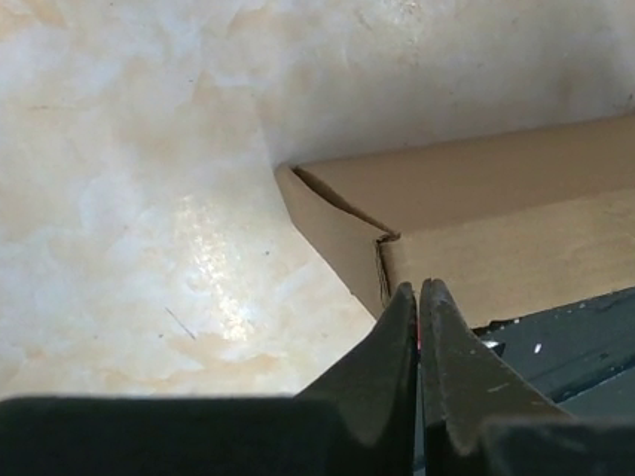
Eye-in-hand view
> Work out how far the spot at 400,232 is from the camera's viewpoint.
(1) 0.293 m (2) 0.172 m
2
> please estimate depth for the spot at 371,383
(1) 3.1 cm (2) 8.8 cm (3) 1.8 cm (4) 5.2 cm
2
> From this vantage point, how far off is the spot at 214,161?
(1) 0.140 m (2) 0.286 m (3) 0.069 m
2
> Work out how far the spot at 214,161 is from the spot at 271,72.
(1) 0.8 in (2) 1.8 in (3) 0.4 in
2
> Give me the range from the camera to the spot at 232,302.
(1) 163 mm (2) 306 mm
2
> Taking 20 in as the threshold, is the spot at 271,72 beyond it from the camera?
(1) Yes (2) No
2
